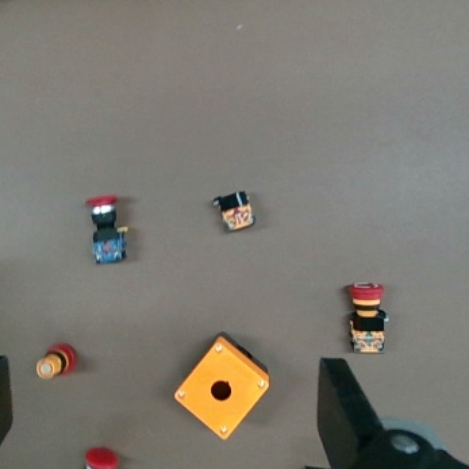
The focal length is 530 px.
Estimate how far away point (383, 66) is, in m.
0.618
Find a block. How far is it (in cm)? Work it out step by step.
Pixel: (229, 380)
Edge pixels: (198, 418), (249, 355)
Size in the image = √((249 - 198)² + (418 - 355)²) = 81 px
Actual size ≈ 8.5 cm
Depth = focal length · actual size / size in the image = 530 · 8.5 / 81 = 55.6 cm
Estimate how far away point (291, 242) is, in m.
0.619
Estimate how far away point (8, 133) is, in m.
0.667
